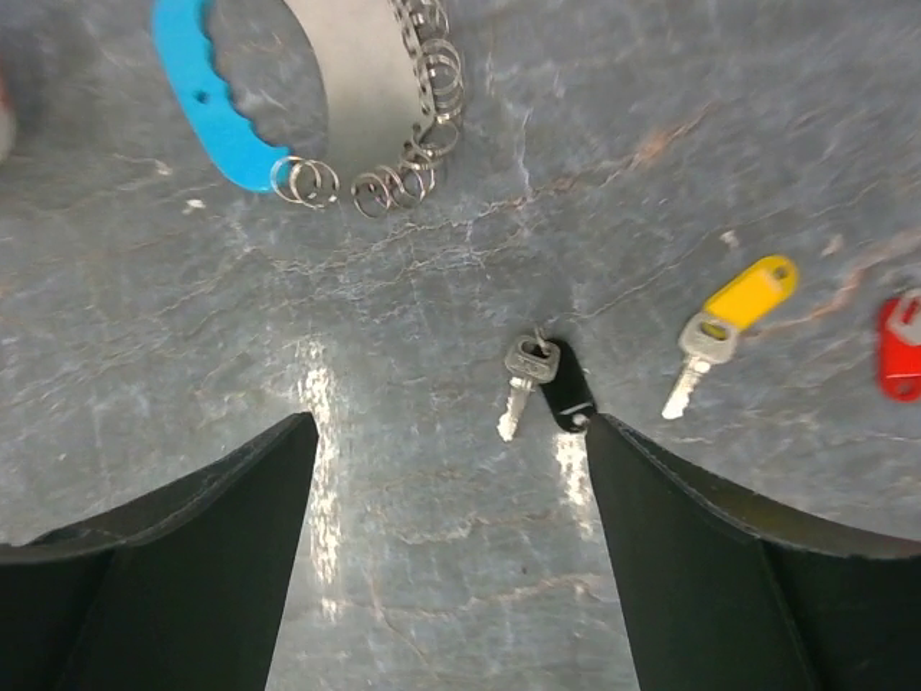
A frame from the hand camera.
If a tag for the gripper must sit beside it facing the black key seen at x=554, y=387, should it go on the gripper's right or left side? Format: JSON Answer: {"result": "right"}
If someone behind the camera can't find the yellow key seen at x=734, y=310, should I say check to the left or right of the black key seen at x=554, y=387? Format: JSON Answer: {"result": "right"}
